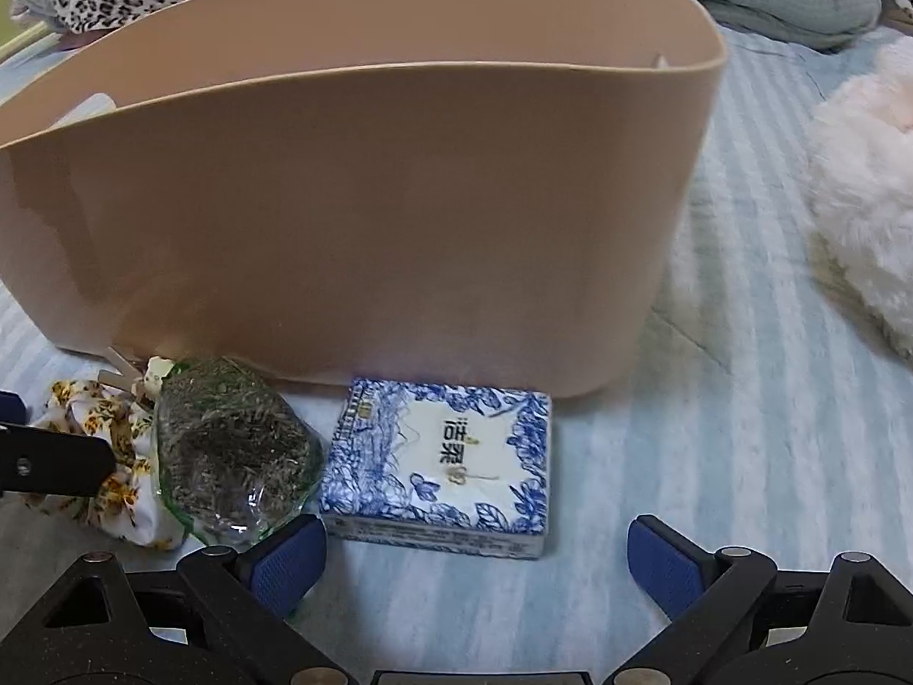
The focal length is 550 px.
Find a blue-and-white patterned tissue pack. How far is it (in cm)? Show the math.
Pixel: (428, 465)
Edges: (327, 458), (548, 476)
Size in pixels = √((548 − 327)² + (476 − 458)²) = 222 px
Real size ≈ 6.2 cm
Depth = focal length × real size ÷ size in pixels = 550 × 6.2 ÷ 222 = 15.4 cm
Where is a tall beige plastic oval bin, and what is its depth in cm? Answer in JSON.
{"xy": [412, 168], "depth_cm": 10.5}
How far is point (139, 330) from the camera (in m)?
0.166
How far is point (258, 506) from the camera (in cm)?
14.1
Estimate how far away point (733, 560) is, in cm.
9.2
